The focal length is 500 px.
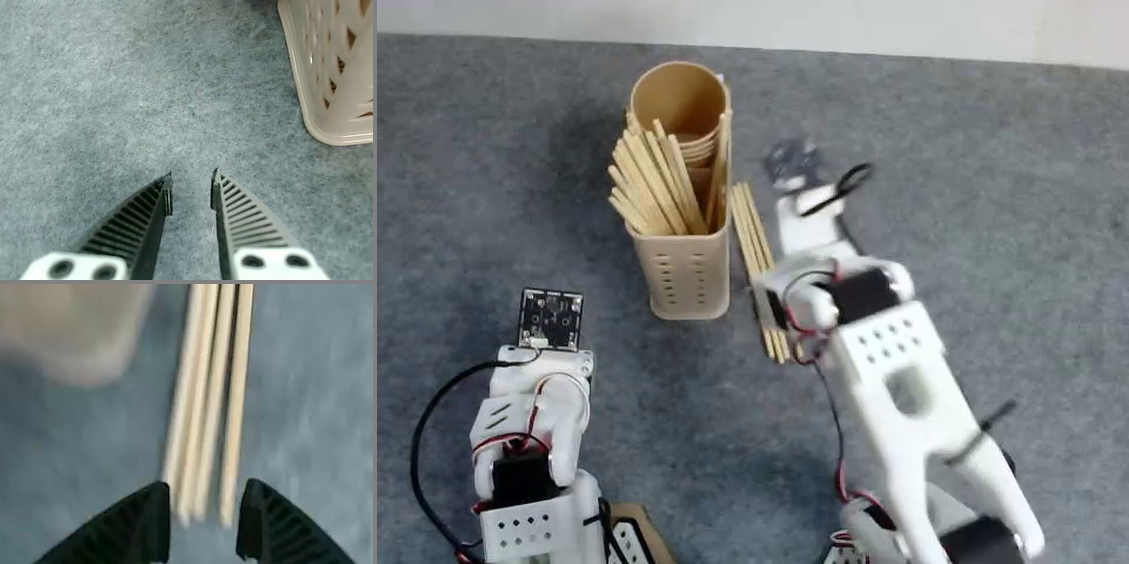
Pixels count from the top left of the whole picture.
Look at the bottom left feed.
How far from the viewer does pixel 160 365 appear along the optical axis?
215 millimetres

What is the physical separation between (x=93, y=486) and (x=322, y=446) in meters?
0.10

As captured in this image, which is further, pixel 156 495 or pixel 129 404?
pixel 129 404

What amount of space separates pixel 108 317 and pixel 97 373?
2.4cm

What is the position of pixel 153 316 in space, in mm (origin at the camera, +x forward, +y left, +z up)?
(216, 14, 47)

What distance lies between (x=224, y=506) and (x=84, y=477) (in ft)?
0.20

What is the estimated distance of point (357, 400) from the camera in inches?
8.35

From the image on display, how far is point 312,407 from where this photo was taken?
0.697 feet

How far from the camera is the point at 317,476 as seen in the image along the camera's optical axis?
21.2cm

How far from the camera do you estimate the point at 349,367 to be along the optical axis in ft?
0.70

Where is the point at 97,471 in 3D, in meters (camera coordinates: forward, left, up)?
(0.216, 0.038, -0.020)

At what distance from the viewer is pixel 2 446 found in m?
0.22

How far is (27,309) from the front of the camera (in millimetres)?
216

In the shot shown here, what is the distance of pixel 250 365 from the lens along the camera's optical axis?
214 millimetres

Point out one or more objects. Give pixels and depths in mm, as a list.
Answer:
- chopsticks [213,340]: 216 mm

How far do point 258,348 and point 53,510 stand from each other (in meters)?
0.11
